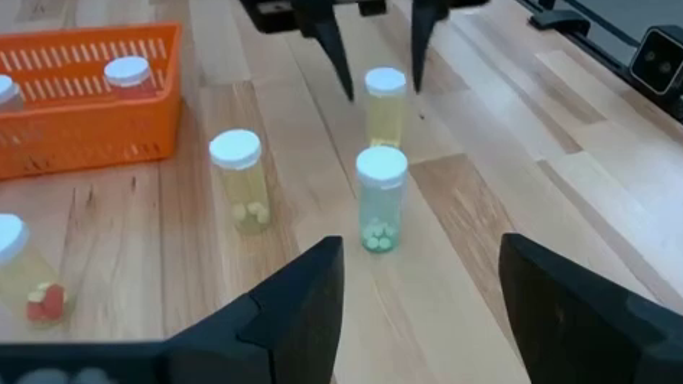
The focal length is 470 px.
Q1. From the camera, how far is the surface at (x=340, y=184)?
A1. 31.9 cm.

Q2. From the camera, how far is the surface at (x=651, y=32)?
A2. 35.6 cm.

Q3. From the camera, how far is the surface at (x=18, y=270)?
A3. 22.5 cm.

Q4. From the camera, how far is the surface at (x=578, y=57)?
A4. 42.9 cm.

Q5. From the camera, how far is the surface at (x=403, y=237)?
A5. 28.3 cm.

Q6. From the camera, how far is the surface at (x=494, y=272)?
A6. 26.2 cm.

